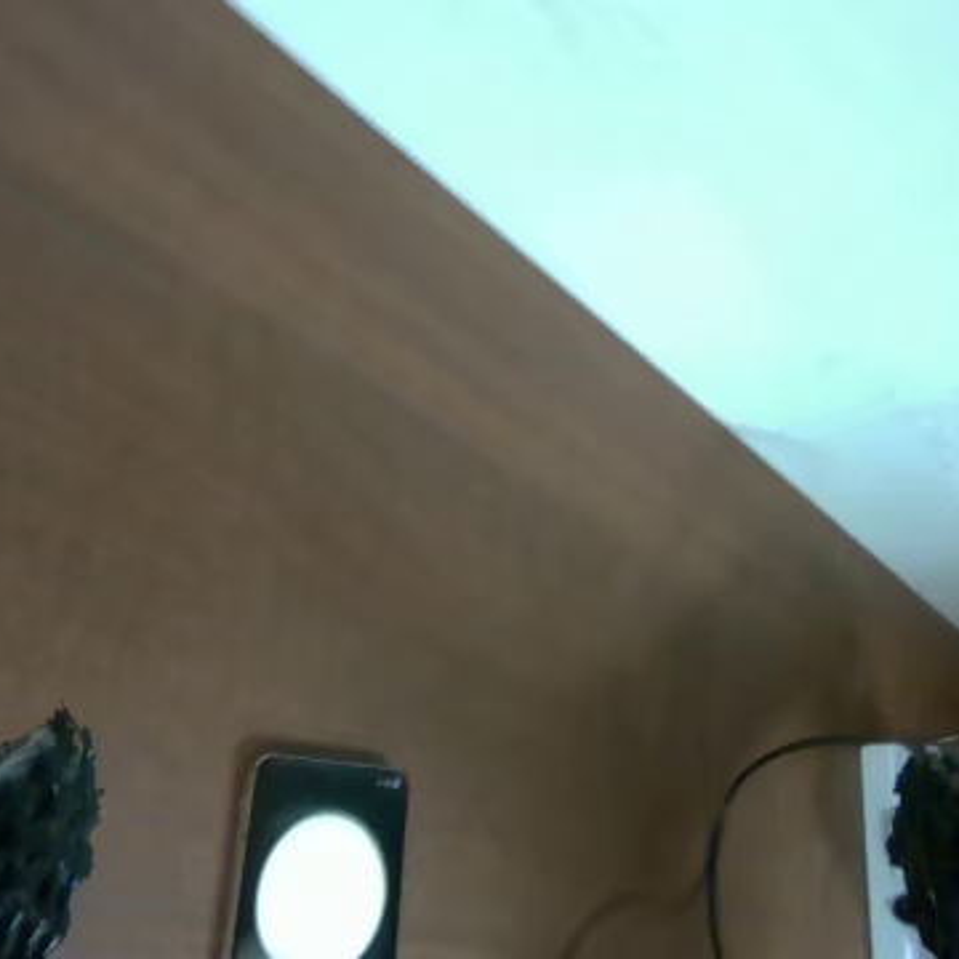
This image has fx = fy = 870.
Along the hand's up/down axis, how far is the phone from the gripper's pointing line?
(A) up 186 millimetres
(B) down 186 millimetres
(B) down 186 millimetres
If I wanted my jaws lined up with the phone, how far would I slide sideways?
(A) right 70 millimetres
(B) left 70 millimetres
(B) left 70 millimetres
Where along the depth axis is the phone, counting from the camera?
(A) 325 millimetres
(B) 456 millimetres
(A) 325 millimetres
